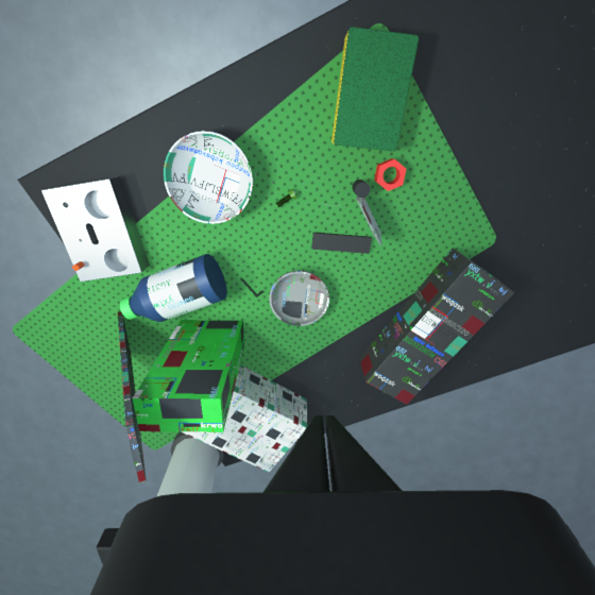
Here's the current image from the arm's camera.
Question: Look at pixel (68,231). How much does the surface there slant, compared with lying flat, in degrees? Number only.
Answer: 0

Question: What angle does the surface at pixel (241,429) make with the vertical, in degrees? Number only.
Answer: 90

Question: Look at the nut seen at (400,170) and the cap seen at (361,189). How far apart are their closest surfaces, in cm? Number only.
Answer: 1.1

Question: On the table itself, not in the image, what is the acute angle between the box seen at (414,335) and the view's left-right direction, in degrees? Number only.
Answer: 57

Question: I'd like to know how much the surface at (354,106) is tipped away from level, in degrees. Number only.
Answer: 0

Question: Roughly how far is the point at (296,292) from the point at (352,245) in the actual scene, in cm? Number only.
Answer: 10.2

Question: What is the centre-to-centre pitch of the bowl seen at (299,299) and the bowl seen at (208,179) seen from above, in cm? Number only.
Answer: 19.1

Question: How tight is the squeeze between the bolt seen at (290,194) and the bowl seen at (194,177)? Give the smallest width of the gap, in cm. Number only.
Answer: 3.9

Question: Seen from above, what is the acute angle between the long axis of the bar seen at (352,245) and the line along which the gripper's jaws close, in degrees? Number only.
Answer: 5

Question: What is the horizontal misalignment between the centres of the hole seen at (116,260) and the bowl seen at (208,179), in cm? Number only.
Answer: 16.5

